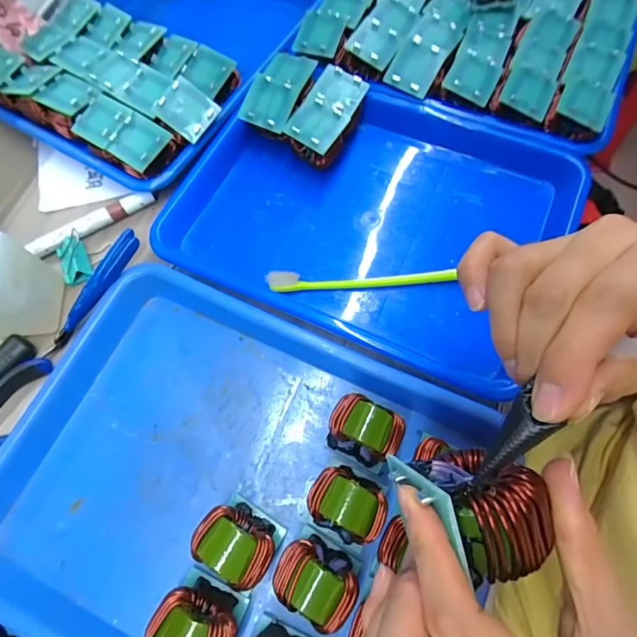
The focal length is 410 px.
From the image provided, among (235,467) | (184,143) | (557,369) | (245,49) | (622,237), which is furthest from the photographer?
(245,49)

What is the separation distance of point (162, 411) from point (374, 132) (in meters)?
0.33

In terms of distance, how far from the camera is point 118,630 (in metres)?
0.27

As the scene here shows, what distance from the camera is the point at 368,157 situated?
412mm

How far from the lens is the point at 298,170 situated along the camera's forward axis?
41.2 centimetres

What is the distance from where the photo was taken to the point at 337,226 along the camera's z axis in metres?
0.38

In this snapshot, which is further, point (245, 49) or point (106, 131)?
point (245, 49)

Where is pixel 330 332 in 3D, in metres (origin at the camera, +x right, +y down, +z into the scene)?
(0.009, 0.011, 0.317)

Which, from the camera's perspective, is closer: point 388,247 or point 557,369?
point 557,369

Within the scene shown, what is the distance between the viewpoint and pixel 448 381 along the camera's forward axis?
0.987 ft

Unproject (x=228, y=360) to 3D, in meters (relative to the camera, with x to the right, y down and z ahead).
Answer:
(-0.073, 0.034, 0.332)

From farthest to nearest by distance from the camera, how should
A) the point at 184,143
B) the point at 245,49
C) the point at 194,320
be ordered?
the point at 245,49, the point at 184,143, the point at 194,320

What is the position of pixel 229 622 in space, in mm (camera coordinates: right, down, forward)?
(-52, 178, 243)

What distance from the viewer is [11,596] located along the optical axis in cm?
26.1

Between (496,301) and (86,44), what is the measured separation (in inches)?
19.65

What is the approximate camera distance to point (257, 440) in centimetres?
31.2

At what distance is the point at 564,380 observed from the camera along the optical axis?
0.13 meters

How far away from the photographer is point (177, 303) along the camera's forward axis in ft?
1.14

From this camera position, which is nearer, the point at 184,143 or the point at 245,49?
the point at 184,143

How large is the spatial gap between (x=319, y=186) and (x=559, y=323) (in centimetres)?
30.7

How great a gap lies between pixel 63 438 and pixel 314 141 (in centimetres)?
31.4

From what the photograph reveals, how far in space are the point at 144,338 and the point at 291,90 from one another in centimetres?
26.2

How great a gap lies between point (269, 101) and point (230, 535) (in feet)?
1.17
